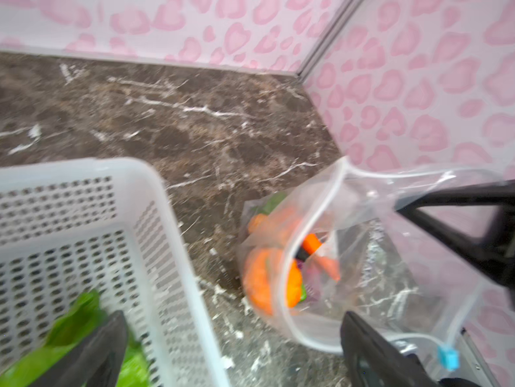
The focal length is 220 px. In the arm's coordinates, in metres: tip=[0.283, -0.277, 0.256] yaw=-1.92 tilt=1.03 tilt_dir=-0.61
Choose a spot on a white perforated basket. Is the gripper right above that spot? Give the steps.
White perforated basket: pixel (35, 233)
Where the gripper would land: (157, 328)
Gap right in the image ≈ -0.156 m
Gap up in the image ≈ 0.093 m
Image right, in the arm's axes = (cos(yaw), sin(yaw)) = (cos(-1.92), sin(-1.92)) = (-0.342, -0.940)
Image up, in the arm's axes = (-sin(yaw), cos(yaw)) = (0.940, -0.342)
Move = gap right * image right + gap up * image up = -0.156 * (-0.342, -0.940) + 0.093 * (0.940, -0.342) = (0.141, 0.115) m
Target = tip + move = (0.283, -0.277) + (0.141, 0.115) = (0.424, -0.162) m
Distance to move = sqrt(0.141^2 + 0.115^2) = 0.182 m
Lined up (within 0.02 m)? 0.182 >= 0.02, so no
